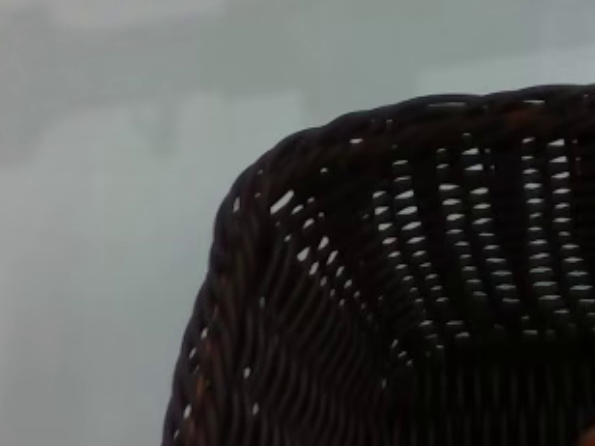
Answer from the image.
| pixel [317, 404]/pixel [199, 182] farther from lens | pixel [199, 182] |
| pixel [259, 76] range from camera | 0.50 m |
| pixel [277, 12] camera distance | 0.52 m |
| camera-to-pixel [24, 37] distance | 0.56 m |
